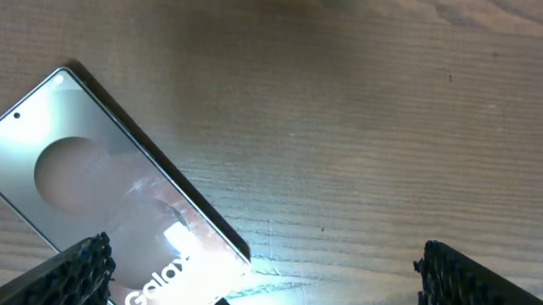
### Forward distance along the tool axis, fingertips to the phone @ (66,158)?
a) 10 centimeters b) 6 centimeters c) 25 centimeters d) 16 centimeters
a) 10 centimeters

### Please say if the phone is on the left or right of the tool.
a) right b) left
b) left

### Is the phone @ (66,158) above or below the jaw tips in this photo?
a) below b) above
b) above

